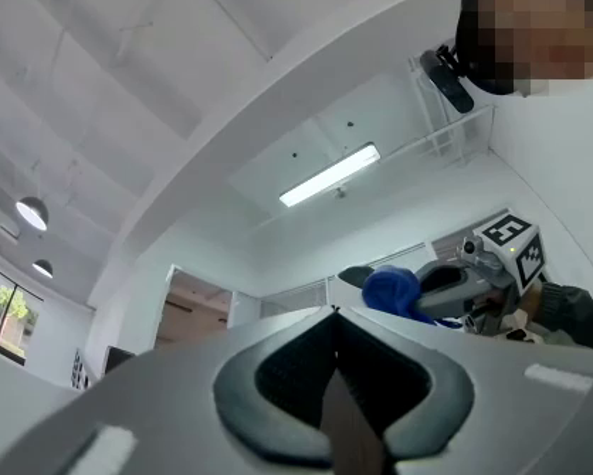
- Ranking the surface at [291, 194] and the surface at [190, 168] by distance from the camera, which comes out farther? Use a full sentence.
- As for the surface at [291, 194] and the surface at [190, 168], the farther away is the surface at [291, 194].
- What is the range offset of the surface at [495, 207] behind the surface at [236, 126] (m)? Use a full sentence.
- Behind the surface at [236, 126], at a greater camera distance, sits the surface at [495, 207], by 0.759 m.
- Give the depth of the surface at [210, 180] relative to the camera. Use m. Use a full sentence.
- In camera coordinates, the surface at [210, 180] has a depth of 1.162 m.
- Say how far the surface at [185, 116] is from the surface at [236, 126]. Use m. Use a full sentence.
- The distance separating the surface at [185, 116] and the surface at [236, 126] is roughly 1.979 m.
- Looking at this photo, what's the depth of the surface at [372, 291] (m)? Tell me briefly.
- The surface at [372, 291] sits 0.232 m from the camera.
- the surface at [185, 116] further than 1.2 m from cam
- yes
